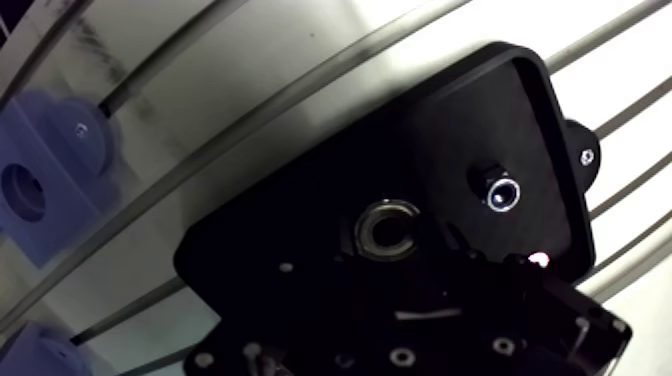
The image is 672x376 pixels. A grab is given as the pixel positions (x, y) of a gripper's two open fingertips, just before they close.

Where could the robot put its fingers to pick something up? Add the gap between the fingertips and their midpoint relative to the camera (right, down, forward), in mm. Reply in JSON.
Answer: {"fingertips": [[466, 215], [523, 157]], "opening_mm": 40, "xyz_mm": [84, -2, 173]}

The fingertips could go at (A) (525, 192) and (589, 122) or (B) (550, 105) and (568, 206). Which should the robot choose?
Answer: A

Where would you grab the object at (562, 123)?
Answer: [[528, 163], [572, 95]]

